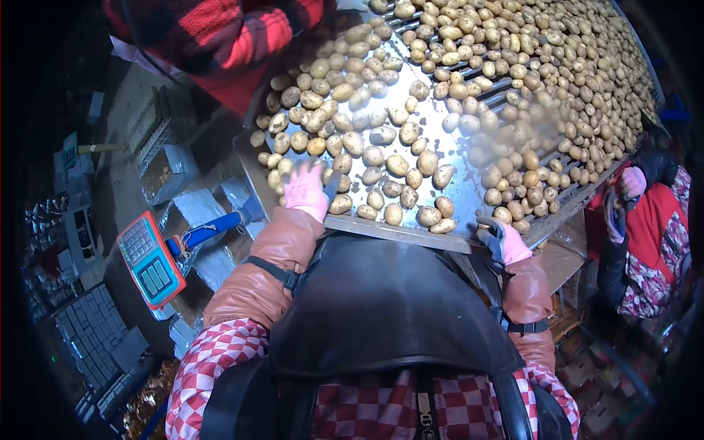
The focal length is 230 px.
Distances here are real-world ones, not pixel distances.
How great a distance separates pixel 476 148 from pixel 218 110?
1.838m

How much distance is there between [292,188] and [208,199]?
0.875 meters

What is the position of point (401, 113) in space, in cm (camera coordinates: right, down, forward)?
(7.9, -24.1, 46.8)

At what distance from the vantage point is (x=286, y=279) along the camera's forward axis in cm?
37.6

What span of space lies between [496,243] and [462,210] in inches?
6.80

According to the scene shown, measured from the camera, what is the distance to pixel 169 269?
0.439m

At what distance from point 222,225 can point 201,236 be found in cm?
15.8

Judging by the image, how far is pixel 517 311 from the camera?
1.033 ft

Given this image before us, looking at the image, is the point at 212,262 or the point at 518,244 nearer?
the point at 518,244

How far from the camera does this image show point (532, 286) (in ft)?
1.009

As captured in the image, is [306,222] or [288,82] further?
[288,82]

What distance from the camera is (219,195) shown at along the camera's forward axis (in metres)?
1.195

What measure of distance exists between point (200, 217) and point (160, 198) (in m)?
0.975

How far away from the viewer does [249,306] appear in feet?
0.931

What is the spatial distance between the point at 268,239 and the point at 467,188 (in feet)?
1.574

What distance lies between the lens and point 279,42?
253 millimetres

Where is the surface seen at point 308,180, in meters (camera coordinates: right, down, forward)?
(-0.119, -0.080, 0.447)

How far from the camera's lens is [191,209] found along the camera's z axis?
823mm

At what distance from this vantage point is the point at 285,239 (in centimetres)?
37.4

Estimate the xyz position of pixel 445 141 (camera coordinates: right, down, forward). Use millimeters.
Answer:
(193, -194, 511)

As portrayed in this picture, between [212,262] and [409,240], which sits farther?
[212,262]

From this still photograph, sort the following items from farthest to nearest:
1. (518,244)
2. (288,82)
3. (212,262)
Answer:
1. (212,262)
2. (288,82)
3. (518,244)

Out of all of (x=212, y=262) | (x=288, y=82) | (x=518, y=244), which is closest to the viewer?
(x=518, y=244)
